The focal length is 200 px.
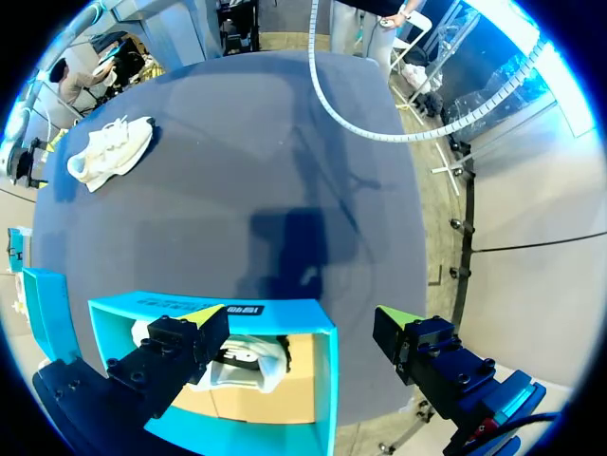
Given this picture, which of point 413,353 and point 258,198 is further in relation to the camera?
point 258,198

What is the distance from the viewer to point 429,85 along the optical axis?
4.169ft

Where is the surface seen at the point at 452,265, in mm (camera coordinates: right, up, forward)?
(1127, -244, 1175)

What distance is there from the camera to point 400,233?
354 millimetres

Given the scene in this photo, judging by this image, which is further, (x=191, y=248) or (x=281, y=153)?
(x=281, y=153)

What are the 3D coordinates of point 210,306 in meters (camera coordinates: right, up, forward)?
(-0.137, -0.110, 0.263)

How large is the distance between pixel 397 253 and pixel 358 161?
0.19 m

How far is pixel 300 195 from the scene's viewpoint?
34.8 cm

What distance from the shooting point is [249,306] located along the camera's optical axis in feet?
0.89

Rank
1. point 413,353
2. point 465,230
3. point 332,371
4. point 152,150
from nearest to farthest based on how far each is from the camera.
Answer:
point 413,353 → point 332,371 → point 152,150 → point 465,230

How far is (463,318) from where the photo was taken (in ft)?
3.40

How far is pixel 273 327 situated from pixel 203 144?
1.192 feet

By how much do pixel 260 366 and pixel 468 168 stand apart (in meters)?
1.86

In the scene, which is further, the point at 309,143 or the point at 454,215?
the point at 454,215

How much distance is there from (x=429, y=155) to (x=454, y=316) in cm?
128.6

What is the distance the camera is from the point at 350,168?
363mm

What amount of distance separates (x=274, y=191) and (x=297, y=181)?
0.04m

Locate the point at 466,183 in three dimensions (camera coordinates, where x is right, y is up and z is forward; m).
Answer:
(1.442, 0.429, 1.285)

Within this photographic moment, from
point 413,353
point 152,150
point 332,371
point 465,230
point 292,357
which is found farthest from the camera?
point 465,230

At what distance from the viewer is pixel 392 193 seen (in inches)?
14.32

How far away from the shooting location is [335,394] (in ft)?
0.57

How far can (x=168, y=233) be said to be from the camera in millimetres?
321

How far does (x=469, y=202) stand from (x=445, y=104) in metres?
0.96
